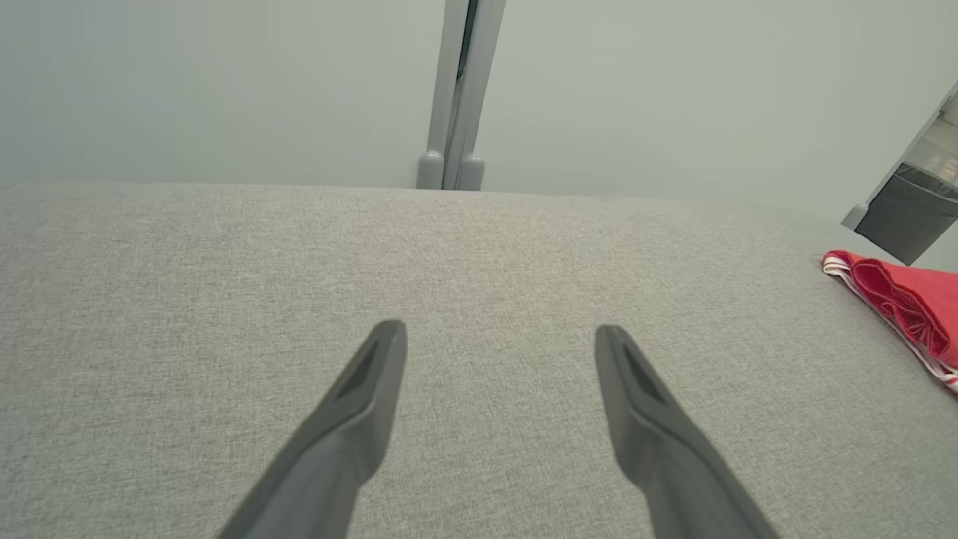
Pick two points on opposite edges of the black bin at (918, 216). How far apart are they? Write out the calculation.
Actual size ~ 17.5 cm
Edge pixels: (880, 191), (941, 232)
Size in pixels = sqrt((941 - 880)**2 + (232 - 191)**2) = 73 px
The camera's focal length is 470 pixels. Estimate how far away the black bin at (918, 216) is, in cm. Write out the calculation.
Distance from the camera = focal length * actual size / size in pixels = 470 * 17.5 / 73 = 112.7 cm
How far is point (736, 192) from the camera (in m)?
1.005
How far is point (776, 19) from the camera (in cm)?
76.1
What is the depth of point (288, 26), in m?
0.581
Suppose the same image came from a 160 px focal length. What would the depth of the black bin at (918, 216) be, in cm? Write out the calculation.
Distance from the camera = focal length * actual size / size in pixels = 160 * 17.5 / 73 = 38.4 cm
